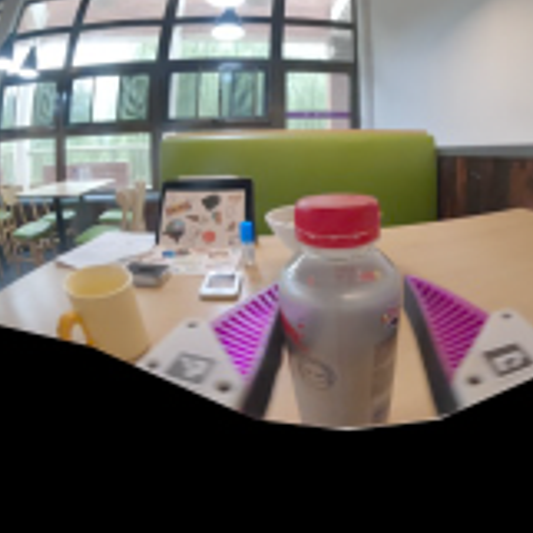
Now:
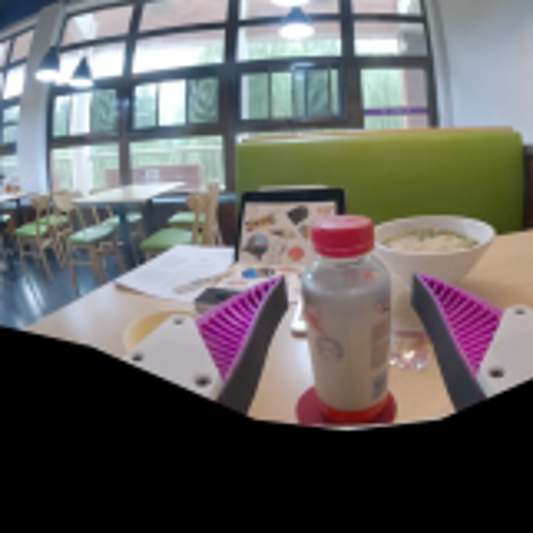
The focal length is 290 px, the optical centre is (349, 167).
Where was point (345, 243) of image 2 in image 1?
moved
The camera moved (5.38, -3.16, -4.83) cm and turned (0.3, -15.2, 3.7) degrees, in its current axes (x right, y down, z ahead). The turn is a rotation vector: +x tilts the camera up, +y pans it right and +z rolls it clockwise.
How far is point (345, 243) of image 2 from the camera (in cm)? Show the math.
Same point in image 1: it moved, so can't triangulate
Depth by eye ≈ 13.3 cm
